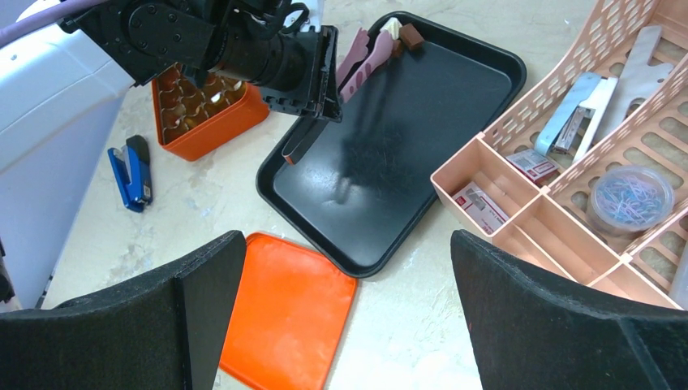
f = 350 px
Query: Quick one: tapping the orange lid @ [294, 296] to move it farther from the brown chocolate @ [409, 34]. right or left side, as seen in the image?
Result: Right
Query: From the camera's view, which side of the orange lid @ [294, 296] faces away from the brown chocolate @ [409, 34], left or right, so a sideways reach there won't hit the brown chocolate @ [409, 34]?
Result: Left
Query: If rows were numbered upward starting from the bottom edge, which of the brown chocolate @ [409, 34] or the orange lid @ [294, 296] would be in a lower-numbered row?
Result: The orange lid
